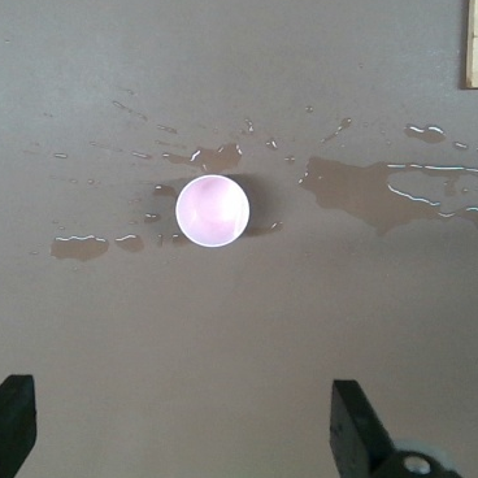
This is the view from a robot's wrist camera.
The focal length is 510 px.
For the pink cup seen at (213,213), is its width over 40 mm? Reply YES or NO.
YES
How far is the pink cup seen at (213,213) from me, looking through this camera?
approximately 21.7 in
